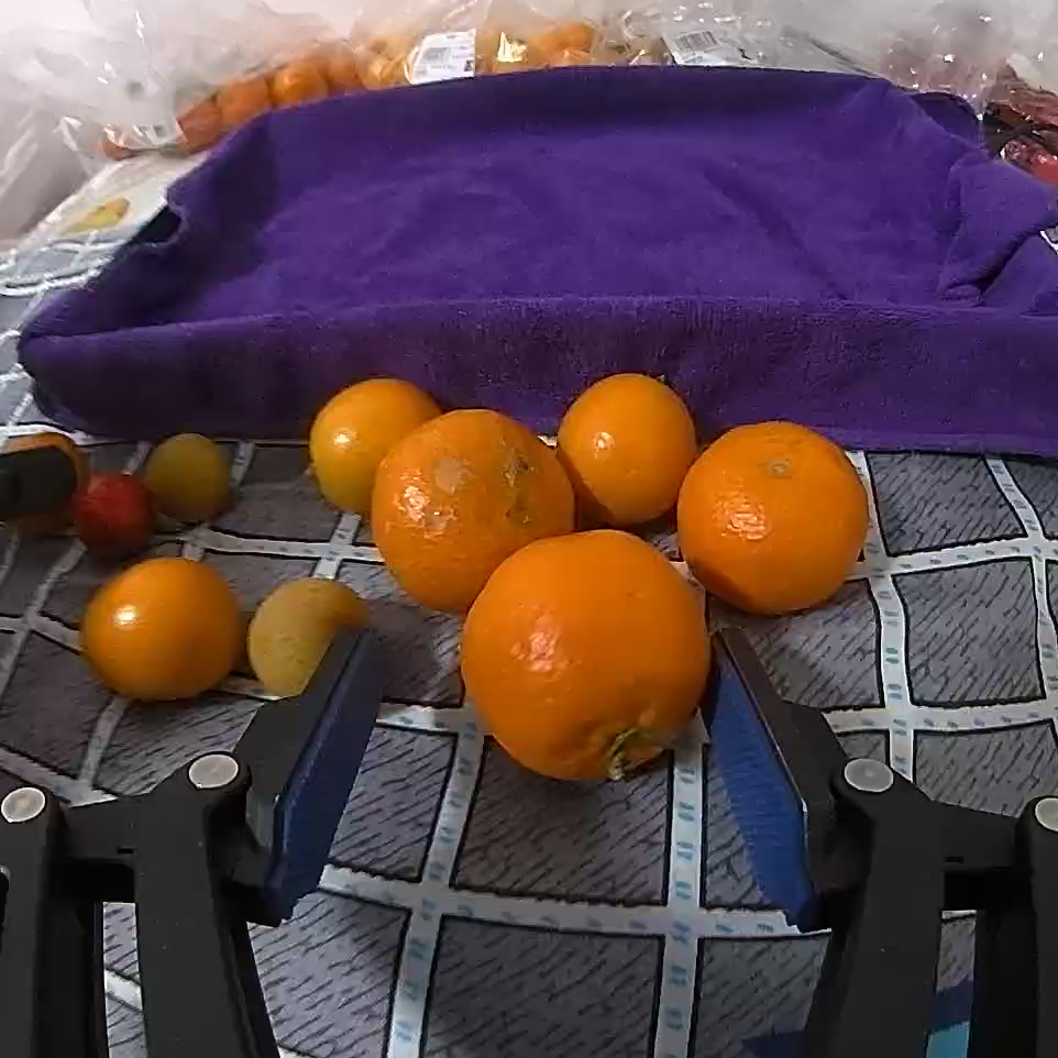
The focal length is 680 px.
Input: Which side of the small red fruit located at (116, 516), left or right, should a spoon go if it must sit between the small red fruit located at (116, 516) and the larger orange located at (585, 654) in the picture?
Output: right
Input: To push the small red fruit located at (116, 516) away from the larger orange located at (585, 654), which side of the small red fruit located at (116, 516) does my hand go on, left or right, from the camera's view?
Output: right
